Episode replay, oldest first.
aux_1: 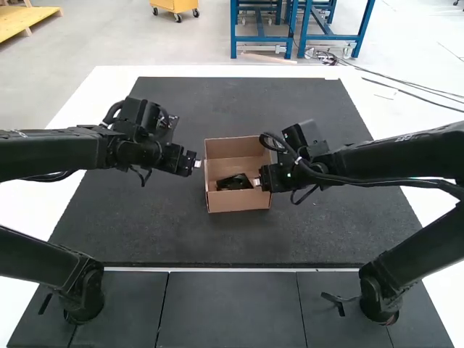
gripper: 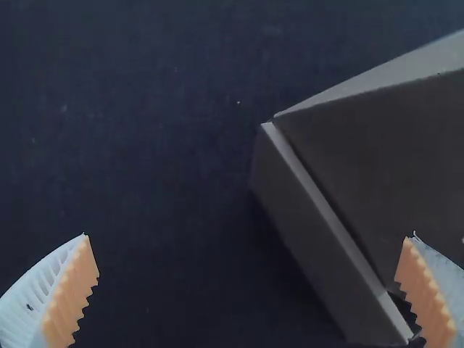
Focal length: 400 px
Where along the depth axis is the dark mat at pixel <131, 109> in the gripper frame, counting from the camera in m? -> 0.284
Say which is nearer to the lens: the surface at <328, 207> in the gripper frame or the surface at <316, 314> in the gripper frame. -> surface at <328, 207> in the gripper frame
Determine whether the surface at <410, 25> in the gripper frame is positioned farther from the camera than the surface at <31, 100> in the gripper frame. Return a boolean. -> True
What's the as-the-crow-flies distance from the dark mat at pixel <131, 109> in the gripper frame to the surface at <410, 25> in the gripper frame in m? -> 0.280
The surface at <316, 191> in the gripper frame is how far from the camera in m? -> 0.178
